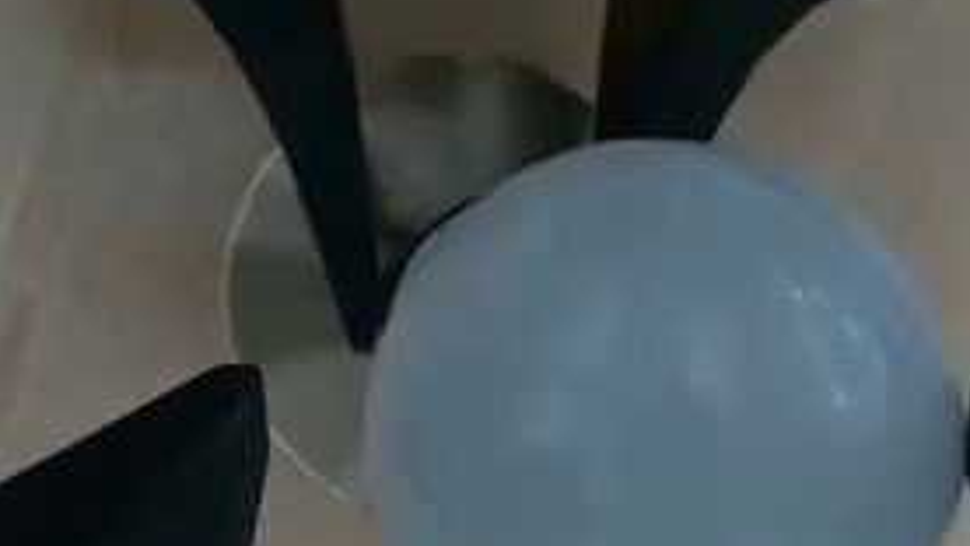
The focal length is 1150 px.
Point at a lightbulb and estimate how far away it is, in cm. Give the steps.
Location: (670, 404)
Opposite edges: (369, 437), (961, 437)
Size in the image = 961 − 369 = 592 px
Physical size ≈ 5.8 cm
Distance = focal length × physical size / size in the image = 1150 × 5.8 / 592 = 11.3 cm
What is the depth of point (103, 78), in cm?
23.6
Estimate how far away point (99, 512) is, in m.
0.07
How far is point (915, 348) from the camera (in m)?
0.11
